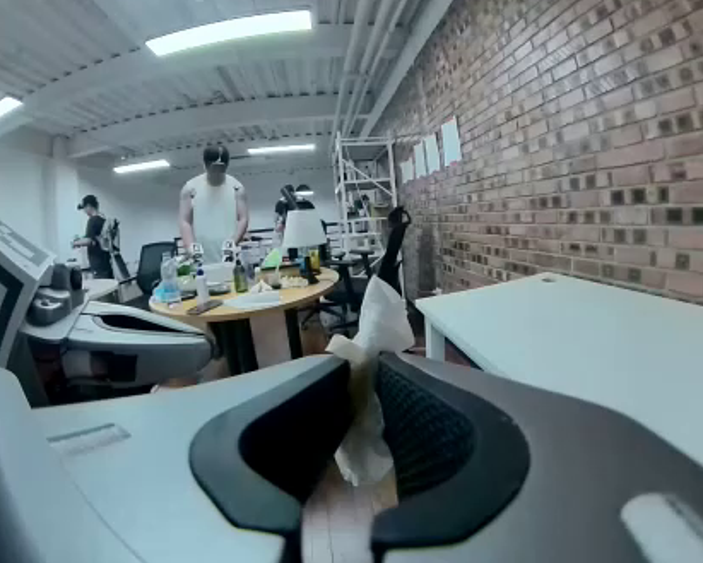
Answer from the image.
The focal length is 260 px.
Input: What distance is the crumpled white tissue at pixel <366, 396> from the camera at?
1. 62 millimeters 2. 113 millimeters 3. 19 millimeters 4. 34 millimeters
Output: 2
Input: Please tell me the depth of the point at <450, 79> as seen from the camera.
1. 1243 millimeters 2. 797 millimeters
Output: 1
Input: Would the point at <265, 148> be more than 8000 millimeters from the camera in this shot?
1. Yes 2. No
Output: 2
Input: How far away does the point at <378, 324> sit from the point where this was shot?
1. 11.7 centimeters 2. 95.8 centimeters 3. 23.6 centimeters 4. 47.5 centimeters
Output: 1
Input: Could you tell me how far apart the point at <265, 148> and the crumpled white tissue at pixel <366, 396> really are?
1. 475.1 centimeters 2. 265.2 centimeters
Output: 1
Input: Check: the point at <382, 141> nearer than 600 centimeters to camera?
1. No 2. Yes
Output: 2
